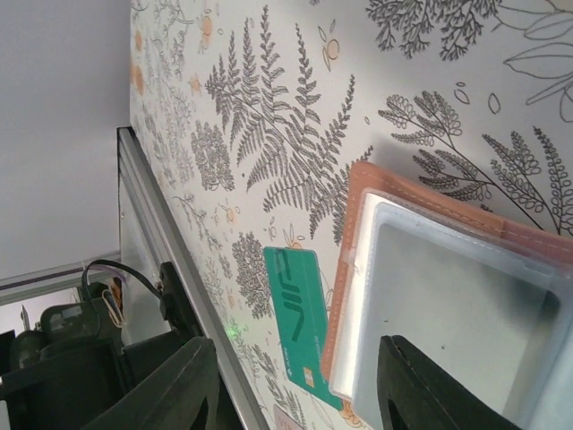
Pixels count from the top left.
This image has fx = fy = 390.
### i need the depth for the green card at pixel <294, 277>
approximately 21.1cm

